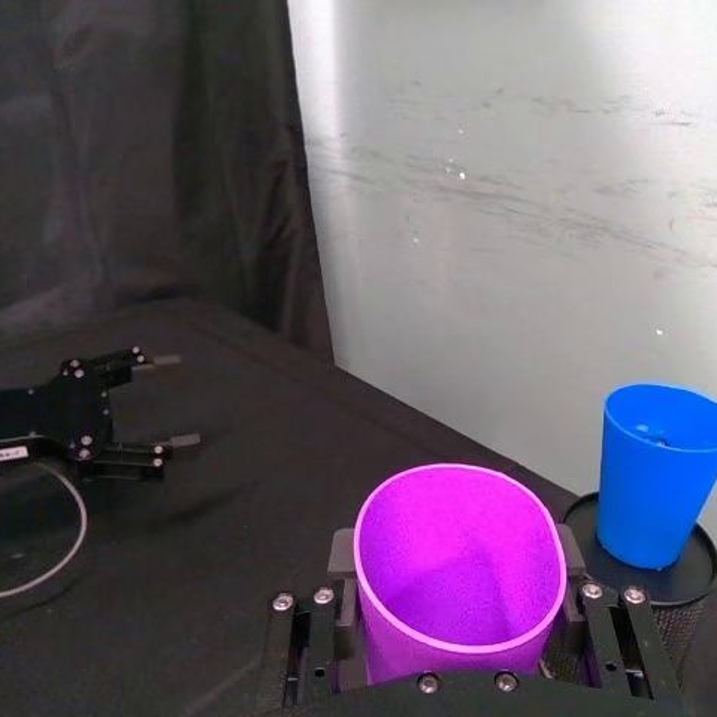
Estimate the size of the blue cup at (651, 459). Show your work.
Physical span: about 9.5 cm
Edges: (607, 550), (685, 390)
Span in the image = sqrt((685 - 607)^2 + (550 - 390)^2) = 178 px
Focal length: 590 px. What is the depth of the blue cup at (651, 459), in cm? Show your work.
Distance from the camera = focal length * physical span / span in the image = 590 * 9.5 / 178 = 31.5 cm
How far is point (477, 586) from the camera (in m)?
0.169
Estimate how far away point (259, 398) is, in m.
0.635
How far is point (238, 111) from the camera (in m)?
0.850
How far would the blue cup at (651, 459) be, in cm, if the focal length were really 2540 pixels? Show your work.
Distance from the camera = focal length * physical span / span in the image = 2540 * 9.5 / 178 = 135.6 cm
